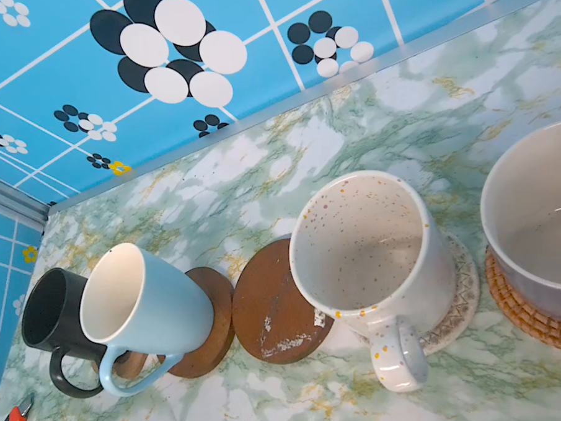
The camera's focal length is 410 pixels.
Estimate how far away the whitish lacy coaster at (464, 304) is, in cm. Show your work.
True size ≈ 7.1 cm
Opposite edges: (443, 348), (465, 247)
Size in the image = √((465 - 443)² + (348 - 247)²) = 103 px
Distance = focal length × true size / size in the image = 410 × 7.1 / 103 = 28.3 cm
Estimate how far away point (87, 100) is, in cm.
56.6
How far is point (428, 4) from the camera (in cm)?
41.2
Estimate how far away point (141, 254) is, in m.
0.353
